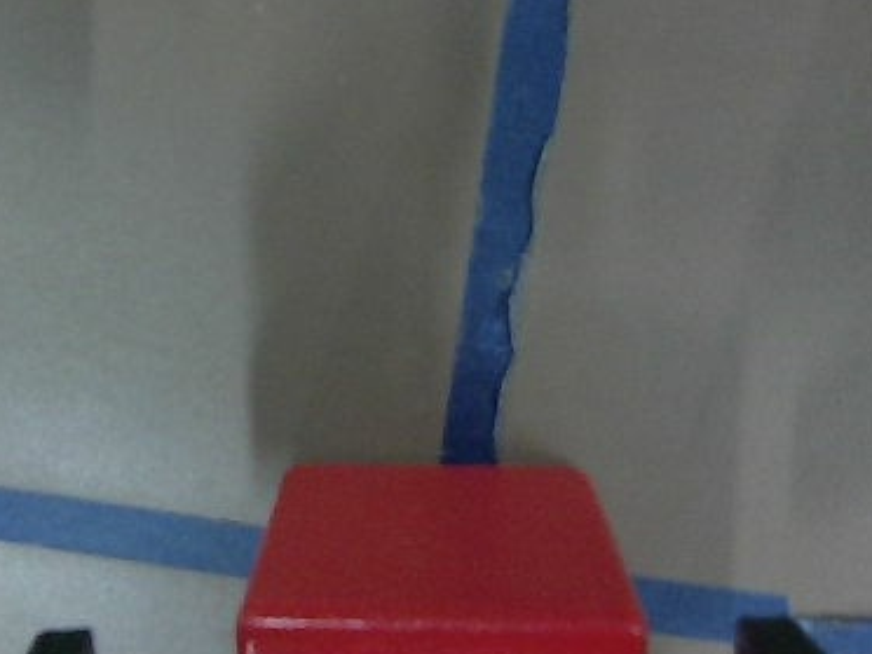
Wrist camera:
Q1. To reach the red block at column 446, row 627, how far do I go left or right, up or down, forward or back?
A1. right by 0.003 metres, up by 0.016 metres, back by 0.027 metres

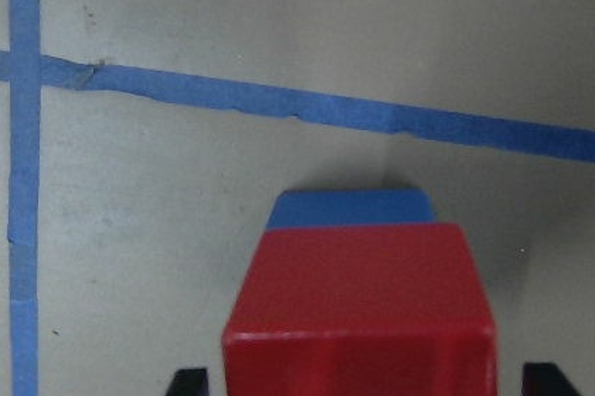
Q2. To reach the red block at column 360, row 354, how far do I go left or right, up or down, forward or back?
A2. left by 0.003 metres, up by 0.026 metres, back by 0.039 metres

